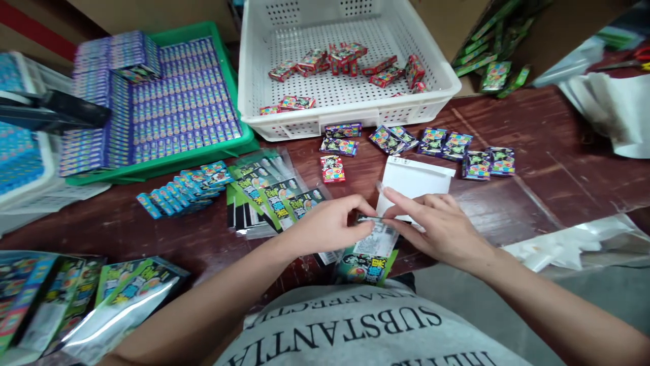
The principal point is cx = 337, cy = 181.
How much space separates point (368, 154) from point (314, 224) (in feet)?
0.866

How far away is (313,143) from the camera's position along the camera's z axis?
0.396m

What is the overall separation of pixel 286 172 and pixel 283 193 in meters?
0.062

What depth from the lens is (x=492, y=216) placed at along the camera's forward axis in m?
0.320

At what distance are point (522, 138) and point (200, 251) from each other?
2.542ft

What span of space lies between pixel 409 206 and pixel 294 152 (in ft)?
1.014

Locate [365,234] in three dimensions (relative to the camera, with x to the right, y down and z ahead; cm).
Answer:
(3.6, 9.0, 20.6)

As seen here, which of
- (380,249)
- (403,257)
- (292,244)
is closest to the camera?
(292,244)

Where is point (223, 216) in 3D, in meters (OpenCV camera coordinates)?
(-0.248, 0.101, 0.353)

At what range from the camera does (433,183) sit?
13.16 inches

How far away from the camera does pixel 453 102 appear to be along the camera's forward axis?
40.8cm

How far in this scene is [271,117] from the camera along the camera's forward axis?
11.78 inches

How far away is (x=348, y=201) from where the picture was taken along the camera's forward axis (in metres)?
0.214

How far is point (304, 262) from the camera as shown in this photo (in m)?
0.313

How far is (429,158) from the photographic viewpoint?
36.7cm

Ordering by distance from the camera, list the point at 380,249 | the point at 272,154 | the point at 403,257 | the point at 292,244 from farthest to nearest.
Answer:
1. the point at 272,154
2. the point at 403,257
3. the point at 380,249
4. the point at 292,244

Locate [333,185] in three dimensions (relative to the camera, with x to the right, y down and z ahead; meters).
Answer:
(-0.009, 0.012, 0.354)

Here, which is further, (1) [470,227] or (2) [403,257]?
(2) [403,257]

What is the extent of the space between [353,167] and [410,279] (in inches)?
15.03

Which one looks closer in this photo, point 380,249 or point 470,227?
point 470,227

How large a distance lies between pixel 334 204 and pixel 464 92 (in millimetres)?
507

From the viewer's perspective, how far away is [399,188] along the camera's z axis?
0.325m
